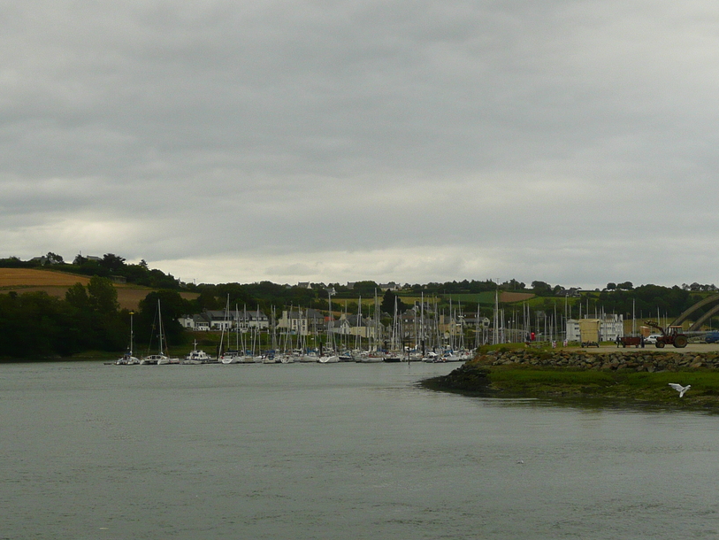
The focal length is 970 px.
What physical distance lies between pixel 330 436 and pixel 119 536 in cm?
1892

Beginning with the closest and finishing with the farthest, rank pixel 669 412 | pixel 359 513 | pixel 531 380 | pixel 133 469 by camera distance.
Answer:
pixel 359 513, pixel 133 469, pixel 669 412, pixel 531 380

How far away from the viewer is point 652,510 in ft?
69.3

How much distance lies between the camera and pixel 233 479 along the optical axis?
27.4m

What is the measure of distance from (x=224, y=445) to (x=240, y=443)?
3.20ft

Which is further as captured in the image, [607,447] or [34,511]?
[607,447]

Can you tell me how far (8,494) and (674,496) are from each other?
1697cm

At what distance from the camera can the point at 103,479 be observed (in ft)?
93.2

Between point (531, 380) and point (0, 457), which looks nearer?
point (0, 457)

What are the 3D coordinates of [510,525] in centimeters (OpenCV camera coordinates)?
(316, 533, 1997)

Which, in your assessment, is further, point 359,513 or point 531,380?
point 531,380

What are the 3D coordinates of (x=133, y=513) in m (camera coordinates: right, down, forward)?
(-5.21, 5.61, 22.65)

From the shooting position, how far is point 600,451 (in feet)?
102

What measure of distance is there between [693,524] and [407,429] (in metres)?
21.9

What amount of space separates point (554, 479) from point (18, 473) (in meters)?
16.2

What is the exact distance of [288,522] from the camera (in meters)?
20.8

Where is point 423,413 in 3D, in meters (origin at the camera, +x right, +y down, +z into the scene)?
(3.31, 7.46, 49.93)

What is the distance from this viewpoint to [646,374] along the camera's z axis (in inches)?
2294

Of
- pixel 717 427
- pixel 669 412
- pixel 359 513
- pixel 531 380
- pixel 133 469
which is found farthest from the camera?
pixel 531 380

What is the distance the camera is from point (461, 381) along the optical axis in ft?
246

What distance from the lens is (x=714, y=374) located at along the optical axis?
53904 millimetres

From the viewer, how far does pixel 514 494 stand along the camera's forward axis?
23.6 metres

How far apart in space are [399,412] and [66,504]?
28.8 meters
